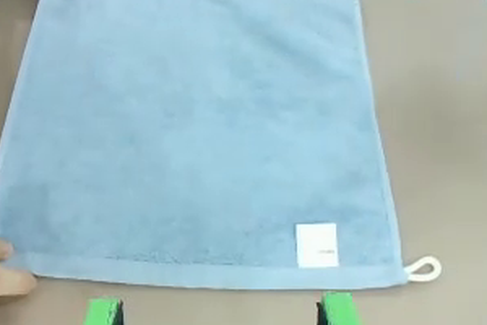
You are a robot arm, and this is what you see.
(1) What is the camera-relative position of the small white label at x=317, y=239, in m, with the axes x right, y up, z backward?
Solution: (0.076, -0.054, -0.454)
